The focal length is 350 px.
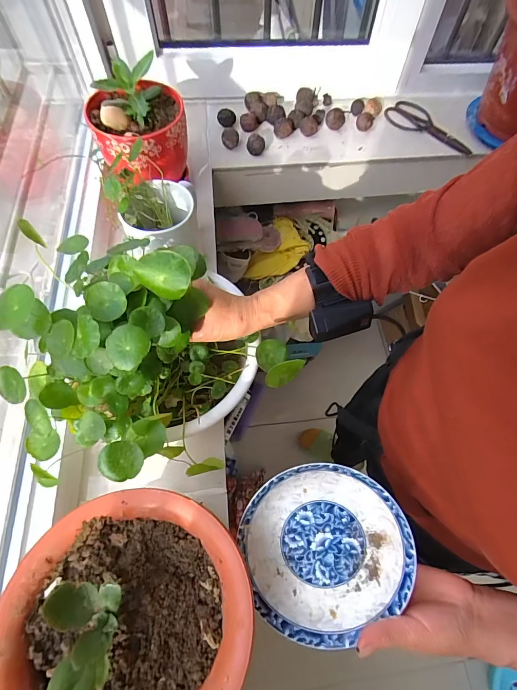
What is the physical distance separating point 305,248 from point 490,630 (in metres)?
0.77

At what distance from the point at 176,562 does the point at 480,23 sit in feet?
5.96

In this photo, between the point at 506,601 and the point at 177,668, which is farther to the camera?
the point at 506,601

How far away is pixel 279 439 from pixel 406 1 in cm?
119.6

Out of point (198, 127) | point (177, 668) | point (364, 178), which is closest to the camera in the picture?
point (177, 668)

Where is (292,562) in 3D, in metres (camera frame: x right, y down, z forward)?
(0.032, 0.204, 0.322)

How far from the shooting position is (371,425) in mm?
453

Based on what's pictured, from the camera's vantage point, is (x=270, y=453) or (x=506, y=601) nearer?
(x=506, y=601)

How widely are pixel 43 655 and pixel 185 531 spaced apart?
0.13 meters

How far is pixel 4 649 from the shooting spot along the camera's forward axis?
25.7cm

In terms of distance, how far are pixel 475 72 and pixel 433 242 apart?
26.45 inches

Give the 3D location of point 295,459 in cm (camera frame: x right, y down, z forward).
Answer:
(13.6, 42.1, 127.6)

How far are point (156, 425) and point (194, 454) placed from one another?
0.361ft

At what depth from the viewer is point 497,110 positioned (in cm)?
65.8

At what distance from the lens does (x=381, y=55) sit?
82.8 centimetres

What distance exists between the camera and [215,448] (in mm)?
460

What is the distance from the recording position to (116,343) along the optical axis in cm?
27.9

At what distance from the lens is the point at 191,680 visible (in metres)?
0.26

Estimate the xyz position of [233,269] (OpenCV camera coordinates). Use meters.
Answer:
(-0.056, -0.175, 0.835)

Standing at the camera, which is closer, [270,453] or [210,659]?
[210,659]

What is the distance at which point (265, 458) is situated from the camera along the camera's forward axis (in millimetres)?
1261

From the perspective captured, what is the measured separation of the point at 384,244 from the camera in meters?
0.38

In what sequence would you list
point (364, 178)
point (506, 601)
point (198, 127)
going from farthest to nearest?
1. point (198, 127)
2. point (364, 178)
3. point (506, 601)
